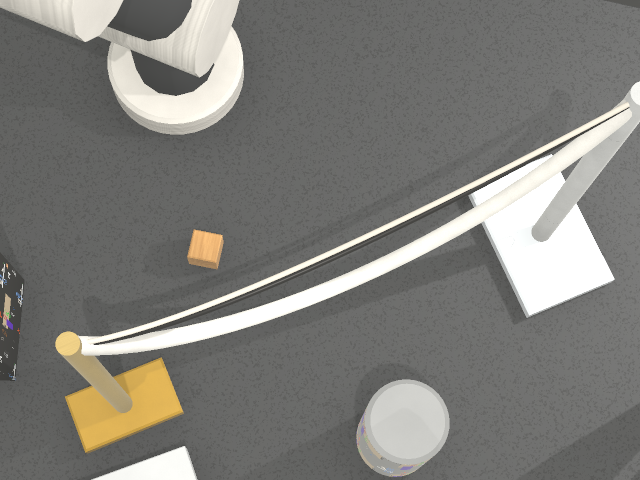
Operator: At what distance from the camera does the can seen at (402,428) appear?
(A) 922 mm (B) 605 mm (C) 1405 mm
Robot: A
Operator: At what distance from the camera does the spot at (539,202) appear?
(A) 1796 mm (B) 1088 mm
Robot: B
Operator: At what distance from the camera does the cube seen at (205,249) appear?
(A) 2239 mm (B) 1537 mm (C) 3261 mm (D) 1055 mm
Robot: D
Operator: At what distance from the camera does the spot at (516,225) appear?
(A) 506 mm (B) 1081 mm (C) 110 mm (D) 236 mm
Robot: B
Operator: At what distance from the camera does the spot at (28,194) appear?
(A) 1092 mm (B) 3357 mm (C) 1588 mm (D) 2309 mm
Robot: A
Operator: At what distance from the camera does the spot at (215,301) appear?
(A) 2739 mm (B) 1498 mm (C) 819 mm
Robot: C
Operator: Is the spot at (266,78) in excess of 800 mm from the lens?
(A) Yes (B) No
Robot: A
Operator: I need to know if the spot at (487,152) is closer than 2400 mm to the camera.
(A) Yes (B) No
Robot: A
